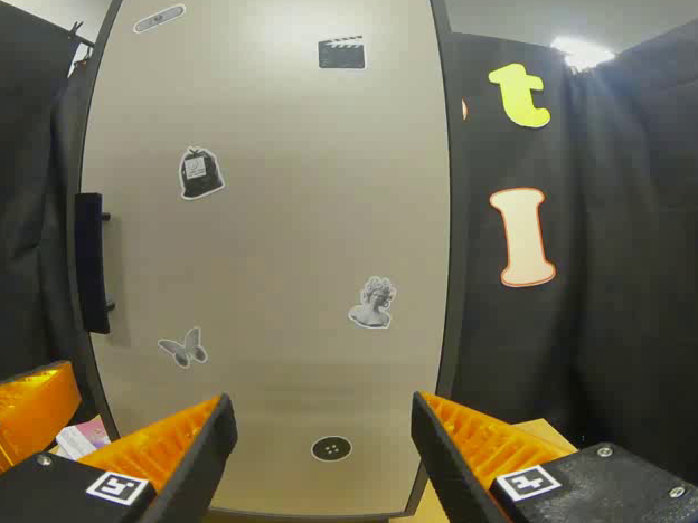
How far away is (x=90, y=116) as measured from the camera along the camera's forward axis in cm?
27.6

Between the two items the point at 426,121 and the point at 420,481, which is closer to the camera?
the point at 426,121

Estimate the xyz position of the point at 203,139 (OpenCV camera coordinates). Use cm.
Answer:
(-13.2, -12.5, 28.8)

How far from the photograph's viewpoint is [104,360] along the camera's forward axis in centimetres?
31.0

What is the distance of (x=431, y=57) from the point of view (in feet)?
0.928

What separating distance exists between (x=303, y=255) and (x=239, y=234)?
0.197 ft

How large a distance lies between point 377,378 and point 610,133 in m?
0.917

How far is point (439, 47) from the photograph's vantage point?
0.282 m

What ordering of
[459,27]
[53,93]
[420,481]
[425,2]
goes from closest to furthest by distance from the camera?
[425,2] → [420,481] → [53,93] → [459,27]

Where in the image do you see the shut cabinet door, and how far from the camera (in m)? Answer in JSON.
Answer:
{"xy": [274, 253], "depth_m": 0.306}

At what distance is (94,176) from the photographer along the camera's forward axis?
28.6 centimetres

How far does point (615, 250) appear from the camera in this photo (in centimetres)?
69.9

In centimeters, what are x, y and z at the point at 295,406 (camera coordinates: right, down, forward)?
(-5.0, 16.5, 32.9)

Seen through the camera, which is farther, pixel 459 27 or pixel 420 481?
pixel 459 27

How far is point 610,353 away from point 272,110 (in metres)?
0.903

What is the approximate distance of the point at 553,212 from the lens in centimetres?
87.4

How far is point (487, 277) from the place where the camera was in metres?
1.057

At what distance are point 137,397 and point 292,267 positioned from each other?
24.7cm
